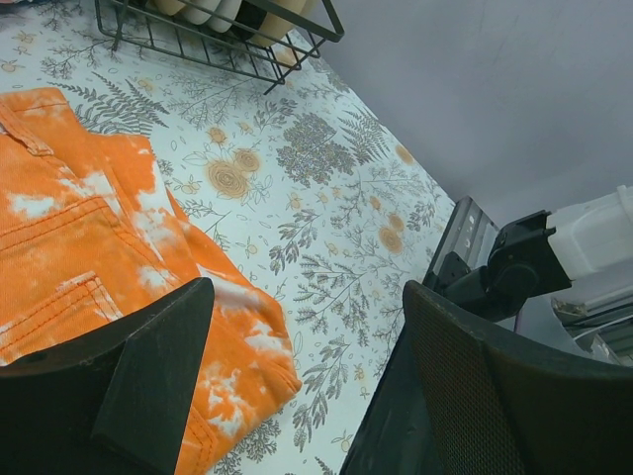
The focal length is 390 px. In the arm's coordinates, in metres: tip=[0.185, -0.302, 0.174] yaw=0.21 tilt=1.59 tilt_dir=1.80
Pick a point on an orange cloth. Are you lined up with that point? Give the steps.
Orange cloth: pixel (97, 241)
Where the gripper would land if it went straight down: (167, 399)
Gap right in the picture ≈ -0.074 m
Gap up in the picture ≈ 0.067 m
Picture right, in the arm's axes = (cos(yaw), sin(yaw)) = (cos(0.21), sin(0.21)) = (0.978, 0.208)
Picture up, in the arm's axes = (-sin(yaw), cos(yaw)) = (-0.208, 0.978)
Move = gap right × picture right + gap up × picture up = -0.074 × (0.978, 0.208) + 0.067 × (-0.208, 0.978) = (-0.086, 0.050) m
Goal = tip + move = (0.185, -0.302) + (-0.086, 0.050) = (0.099, -0.252) m
Length of the move = √((-0.086)² + 0.050²) = 0.099 m
Lined up (within 0.02 m)? 0.099 ≥ 0.02, so no
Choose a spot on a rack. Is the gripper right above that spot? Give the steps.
Rack: pixel (139, 25)
Where the gripper would land if it went straight down: (167, 399)
Gap right in the picture ≈ -0.130 m
Gap up in the picture ≈ 0.360 m
Picture right, in the arm's axes = (cos(yaw), sin(yaw)) = (cos(0.21), sin(0.21)) = (0.978, 0.208)
Picture up, in the arm's axes = (-sin(yaw), cos(yaw)) = (-0.208, 0.978)
Move = gap right × picture right + gap up × picture up = -0.130 × (0.978, 0.208) + 0.360 × (-0.208, 0.978) = (-0.202, 0.325) m
Goal = tip + move = (0.185, -0.302) + (-0.202, 0.325) = (-0.017, 0.023) m
Length of the move = √((-0.202)² + 0.325²) = 0.383 m
Lined up (within 0.02 m)? 0.383 ≥ 0.02, so no
